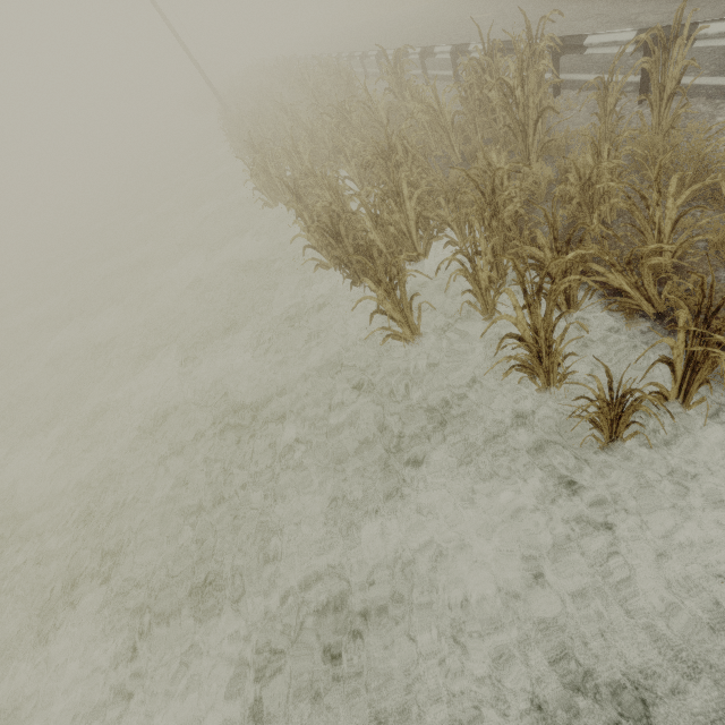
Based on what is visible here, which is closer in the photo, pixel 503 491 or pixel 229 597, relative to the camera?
pixel 503 491

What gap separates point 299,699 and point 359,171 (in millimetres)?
8928

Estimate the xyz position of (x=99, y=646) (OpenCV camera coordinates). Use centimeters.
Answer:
(-348, 375, 479)

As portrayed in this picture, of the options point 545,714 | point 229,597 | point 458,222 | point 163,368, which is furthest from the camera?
point 163,368

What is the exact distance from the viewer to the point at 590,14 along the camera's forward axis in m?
9.27

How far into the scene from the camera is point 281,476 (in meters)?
5.23

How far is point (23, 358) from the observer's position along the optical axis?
14.0 metres

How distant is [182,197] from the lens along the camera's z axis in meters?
19.5

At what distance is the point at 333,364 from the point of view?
245 inches

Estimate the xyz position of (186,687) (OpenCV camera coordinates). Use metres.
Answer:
(-1.95, 3.58, 4.00)

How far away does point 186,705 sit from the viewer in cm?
389

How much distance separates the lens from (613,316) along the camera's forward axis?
4.37 meters

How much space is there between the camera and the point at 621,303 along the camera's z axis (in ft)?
12.9

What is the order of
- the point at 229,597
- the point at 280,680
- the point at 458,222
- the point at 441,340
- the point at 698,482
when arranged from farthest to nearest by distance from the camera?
the point at 458,222 > the point at 441,340 > the point at 229,597 > the point at 280,680 > the point at 698,482

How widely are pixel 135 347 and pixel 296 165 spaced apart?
6743 millimetres

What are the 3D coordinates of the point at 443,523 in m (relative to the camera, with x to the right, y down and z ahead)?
(0.87, 1.74, 3.90)

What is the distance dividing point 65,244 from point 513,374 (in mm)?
33844

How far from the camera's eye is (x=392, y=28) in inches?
824

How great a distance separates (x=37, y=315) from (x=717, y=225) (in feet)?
76.3

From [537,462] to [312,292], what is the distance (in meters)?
5.70

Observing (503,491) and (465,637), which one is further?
(503,491)

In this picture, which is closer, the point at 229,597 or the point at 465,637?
the point at 465,637
